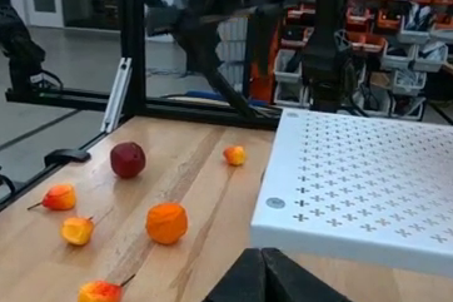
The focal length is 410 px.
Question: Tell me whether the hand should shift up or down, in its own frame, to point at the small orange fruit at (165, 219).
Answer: down

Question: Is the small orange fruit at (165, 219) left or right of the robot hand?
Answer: left

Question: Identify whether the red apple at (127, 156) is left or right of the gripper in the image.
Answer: left

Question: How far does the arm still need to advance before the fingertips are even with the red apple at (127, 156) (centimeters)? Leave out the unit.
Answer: 41.8

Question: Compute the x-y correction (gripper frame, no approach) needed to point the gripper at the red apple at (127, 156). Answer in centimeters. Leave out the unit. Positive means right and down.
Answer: (-13.3, 8.3)

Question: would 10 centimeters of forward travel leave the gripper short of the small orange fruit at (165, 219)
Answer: Yes.

